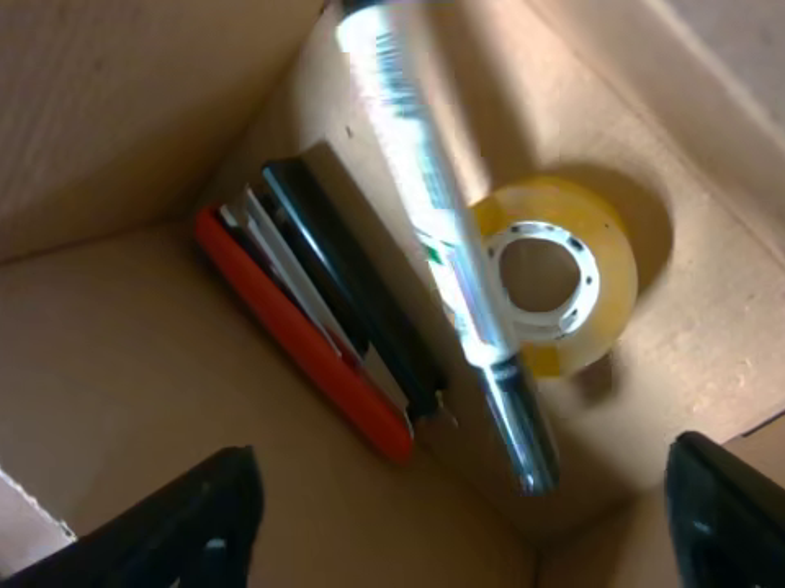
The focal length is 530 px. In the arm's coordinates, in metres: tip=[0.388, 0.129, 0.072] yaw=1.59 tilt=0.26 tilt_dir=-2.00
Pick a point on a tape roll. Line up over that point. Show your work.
Tape roll: at (543, 209)
Spot straight below the gripper: (496, 360)
Error right in the image ≈ 0.010 m
Error up in the image ≈ 0.038 m
Image right, in the arm's axes = (cos(yaw), sin(yaw)) = (cos(1.59), sin(1.59)) = (-0.019, 1.000)
Image up, in the arm's axes = (-sin(yaw), cos(yaw)) = (-1.000, -0.019)
Move = error right × image right + error up × image up = 0.010 × (-0.019, 1.000) + 0.038 × (-1.000, -0.019) = (-0.038, 0.009) m
New position = tip + move = (0.388, 0.129) + (-0.038, 0.009) = (0.350, 0.138) m
Length of the move = √((-0.038)² + 0.009²) = 0.039 m
Lined up before the move (within 0.02 m)? 0.039 ≥ 0.02, so no
